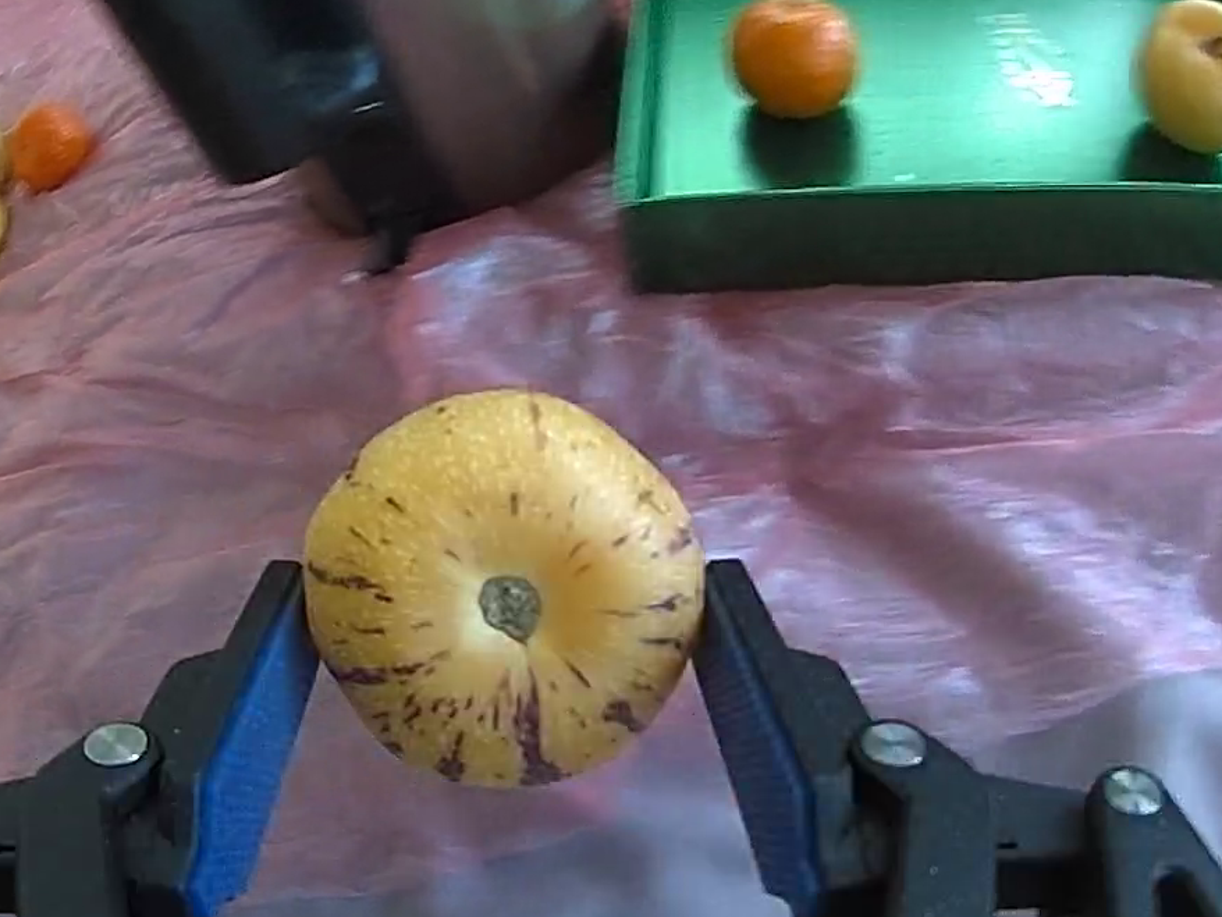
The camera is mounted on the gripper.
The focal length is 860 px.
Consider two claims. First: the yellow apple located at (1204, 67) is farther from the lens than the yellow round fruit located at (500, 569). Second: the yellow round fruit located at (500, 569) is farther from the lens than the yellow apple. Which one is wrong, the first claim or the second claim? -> The second claim
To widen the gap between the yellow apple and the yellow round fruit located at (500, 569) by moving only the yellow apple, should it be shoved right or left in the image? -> Right
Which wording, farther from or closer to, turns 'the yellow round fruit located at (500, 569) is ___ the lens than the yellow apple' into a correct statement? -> Closer to
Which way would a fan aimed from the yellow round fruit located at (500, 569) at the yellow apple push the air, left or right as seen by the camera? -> Right
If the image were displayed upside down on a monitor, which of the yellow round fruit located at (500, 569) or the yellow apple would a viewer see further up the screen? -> The yellow round fruit
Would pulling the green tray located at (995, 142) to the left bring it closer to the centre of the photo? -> Yes
